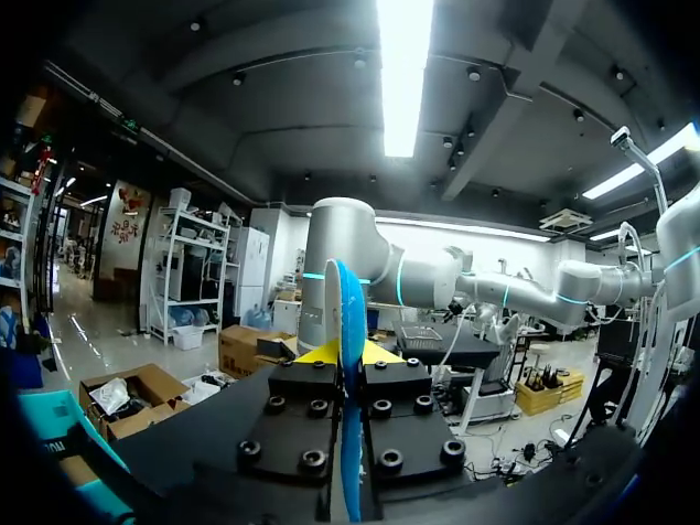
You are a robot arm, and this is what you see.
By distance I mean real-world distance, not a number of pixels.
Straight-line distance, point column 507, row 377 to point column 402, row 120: 2.7 meters.
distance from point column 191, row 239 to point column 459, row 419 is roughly 3.6 meters
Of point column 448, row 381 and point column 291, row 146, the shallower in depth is point column 448, row 381.
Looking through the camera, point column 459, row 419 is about 1.4 meters away.
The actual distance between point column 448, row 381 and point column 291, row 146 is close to 4.2 meters.
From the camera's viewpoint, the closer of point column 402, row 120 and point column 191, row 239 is point column 402, row 120.
